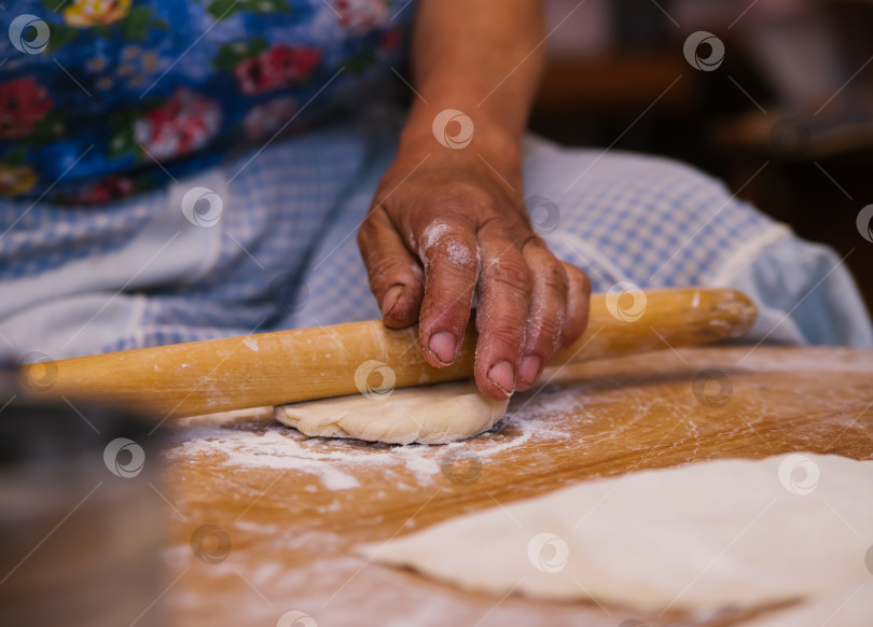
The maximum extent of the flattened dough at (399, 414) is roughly 0.115 metres.
